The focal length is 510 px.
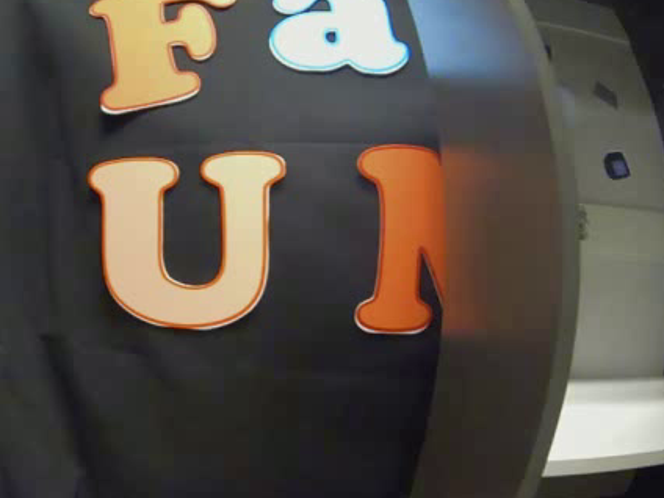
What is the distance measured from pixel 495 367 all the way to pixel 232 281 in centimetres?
42.8

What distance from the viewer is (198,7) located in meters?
0.768

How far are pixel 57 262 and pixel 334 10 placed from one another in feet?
2.263

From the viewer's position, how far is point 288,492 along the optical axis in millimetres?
725

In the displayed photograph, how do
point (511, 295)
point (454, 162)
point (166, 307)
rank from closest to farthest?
1. point (511, 295)
2. point (454, 162)
3. point (166, 307)

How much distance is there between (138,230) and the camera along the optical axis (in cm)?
73.4

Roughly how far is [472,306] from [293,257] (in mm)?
302

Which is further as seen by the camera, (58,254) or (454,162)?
(58,254)

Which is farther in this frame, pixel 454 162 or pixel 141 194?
pixel 141 194

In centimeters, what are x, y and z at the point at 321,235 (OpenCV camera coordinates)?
(-1.4, -2.1, 73.8)

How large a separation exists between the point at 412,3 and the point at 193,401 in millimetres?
736

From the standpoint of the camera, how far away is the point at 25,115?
73.7cm

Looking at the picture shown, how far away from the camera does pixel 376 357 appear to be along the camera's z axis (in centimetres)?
72.8

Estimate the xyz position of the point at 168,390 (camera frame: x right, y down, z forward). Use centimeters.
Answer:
(-25.0, 25.7, 73.4)

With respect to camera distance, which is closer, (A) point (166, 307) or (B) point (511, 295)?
(B) point (511, 295)

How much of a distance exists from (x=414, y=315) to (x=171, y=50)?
608mm

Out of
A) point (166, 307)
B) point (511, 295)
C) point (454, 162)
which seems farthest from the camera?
point (166, 307)

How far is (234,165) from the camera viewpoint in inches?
29.24

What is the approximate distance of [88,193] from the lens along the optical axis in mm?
748

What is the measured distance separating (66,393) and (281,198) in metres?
0.532

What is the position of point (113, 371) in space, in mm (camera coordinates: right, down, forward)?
(-350, 232, 740)

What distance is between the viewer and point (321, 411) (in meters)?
0.726

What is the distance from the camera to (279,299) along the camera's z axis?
28.83 inches
